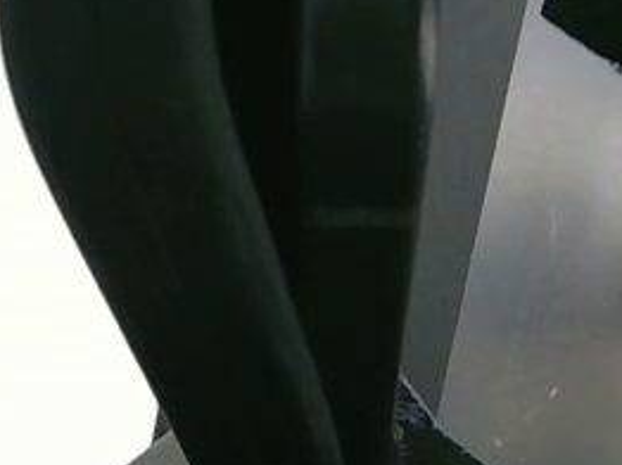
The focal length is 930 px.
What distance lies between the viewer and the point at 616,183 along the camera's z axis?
0.551 m

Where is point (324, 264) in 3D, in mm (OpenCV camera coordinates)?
(1, 3, 76)

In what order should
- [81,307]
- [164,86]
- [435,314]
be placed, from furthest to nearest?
[435,314]
[81,307]
[164,86]

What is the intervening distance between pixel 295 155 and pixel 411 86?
1.0 centimetres

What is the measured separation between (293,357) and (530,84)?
0.446m

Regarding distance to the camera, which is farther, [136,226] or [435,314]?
[435,314]

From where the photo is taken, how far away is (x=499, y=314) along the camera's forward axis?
501 millimetres

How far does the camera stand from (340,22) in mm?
67

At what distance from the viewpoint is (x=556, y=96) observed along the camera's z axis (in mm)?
508

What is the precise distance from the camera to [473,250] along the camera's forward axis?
18.96 inches

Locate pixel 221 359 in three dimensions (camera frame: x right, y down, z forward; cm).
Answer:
(-0.7, 1.0, 7.0)

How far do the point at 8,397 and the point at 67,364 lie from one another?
25 mm

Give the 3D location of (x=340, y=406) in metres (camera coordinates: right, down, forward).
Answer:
(0.003, 0.015, 0.082)

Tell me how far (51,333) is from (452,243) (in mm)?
211

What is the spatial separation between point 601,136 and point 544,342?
0.123 meters

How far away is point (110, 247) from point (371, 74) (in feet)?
0.074

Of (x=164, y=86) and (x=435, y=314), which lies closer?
(x=164, y=86)

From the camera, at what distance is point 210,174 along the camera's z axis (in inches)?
2.48

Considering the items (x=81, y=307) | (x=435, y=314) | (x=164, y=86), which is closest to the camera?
(x=164, y=86)

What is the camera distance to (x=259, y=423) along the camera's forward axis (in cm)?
7.3

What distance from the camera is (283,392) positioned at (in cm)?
7.3

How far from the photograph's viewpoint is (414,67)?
68 millimetres
